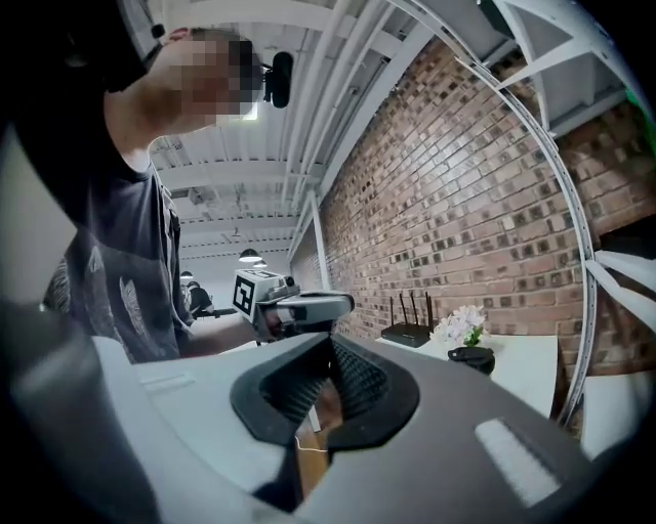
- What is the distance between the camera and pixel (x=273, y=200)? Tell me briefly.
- Pixel (x=273, y=200) has a depth from the camera of 2.84m.
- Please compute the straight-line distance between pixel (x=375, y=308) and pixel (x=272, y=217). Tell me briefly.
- The real-world distance between pixel (x=375, y=308) and pixel (x=272, y=217) is approximately 3.27m.
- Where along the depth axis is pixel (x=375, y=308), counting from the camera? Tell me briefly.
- Pixel (x=375, y=308) sits 1.28m from the camera.
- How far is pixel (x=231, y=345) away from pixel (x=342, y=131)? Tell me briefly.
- The estimated distance from pixel (x=342, y=131) to pixel (x=231, y=345) is 2.32m.
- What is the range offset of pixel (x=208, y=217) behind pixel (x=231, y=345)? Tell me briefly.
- Pixel (x=208, y=217) sits deeper in the scene than pixel (x=231, y=345), by 2.78m.
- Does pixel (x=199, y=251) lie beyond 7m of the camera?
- nope
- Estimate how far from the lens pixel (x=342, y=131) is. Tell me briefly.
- Pixel (x=342, y=131) lies at roughly 1.65m from the camera.
